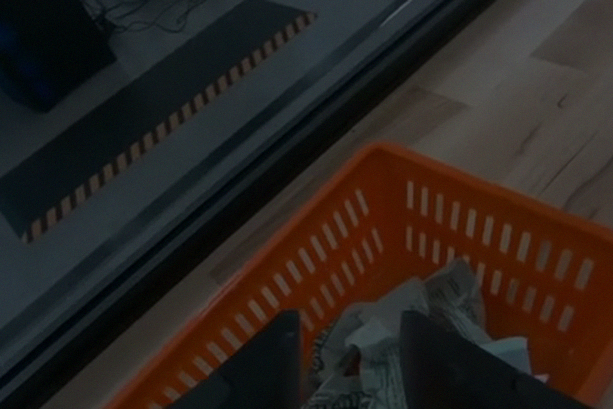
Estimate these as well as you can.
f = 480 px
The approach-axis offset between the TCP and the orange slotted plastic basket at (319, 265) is 3.3 inches.
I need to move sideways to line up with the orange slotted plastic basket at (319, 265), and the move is 0.2 inches left.
